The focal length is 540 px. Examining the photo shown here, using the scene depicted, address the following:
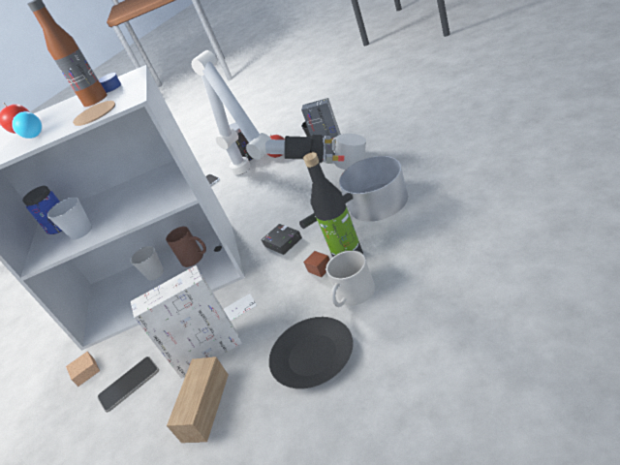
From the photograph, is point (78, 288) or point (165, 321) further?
point (78, 288)

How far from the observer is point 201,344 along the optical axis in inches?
47.02

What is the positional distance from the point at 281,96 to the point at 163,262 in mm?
1027

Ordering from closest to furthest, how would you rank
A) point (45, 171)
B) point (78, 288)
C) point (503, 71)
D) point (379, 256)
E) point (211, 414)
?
point (211, 414) < point (379, 256) < point (45, 171) < point (78, 288) < point (503, 71)

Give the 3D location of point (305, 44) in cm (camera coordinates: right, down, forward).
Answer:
(-2.2, -95.7, 274.1)

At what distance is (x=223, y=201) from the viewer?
70.00 inches

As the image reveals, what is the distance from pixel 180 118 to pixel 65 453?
5.519ft

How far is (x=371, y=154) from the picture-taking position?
5.560 feet

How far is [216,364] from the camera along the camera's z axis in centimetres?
113.7

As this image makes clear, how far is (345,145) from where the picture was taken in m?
1.481

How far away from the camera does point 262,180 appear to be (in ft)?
5.897

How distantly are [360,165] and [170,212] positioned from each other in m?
0.544

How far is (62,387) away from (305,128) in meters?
1.023

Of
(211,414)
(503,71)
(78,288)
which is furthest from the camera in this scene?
(503,71)

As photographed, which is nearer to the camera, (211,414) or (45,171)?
(211,414)

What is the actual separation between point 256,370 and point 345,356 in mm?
205

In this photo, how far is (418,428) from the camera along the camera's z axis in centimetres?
93.6

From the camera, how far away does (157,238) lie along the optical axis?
5.272ft

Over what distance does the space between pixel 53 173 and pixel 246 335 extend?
68.4 cm

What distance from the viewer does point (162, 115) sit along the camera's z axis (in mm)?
1242

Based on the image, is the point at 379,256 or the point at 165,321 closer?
the point at 165,321

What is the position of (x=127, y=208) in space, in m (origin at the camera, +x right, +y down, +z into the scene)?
(-0.458, -0.060, 1.354)

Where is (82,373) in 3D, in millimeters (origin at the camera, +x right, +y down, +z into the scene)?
(-548, 340, 1303)
